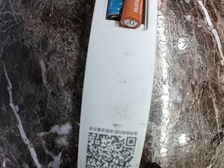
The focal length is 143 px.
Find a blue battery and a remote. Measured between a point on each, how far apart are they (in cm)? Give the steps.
Blue battery: at (114, 5), depth ≈ 6.6 cm
Remote: at (117, 99), depth ≈ 7.0 cm
Gap across the image ≈ 5.0 cm
Depth gap = 7.0 - 6.6 = 0.4 cm
Distance = sqrt(gap across the image^2 + depth gap^2) = sqrt(5.0^2 + 0.4^2) = 5.0 cm
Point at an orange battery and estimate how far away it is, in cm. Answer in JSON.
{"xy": [133, 9], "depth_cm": 6.2}
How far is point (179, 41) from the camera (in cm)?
8.8
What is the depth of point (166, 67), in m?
0.089
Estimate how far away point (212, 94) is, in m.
0.090
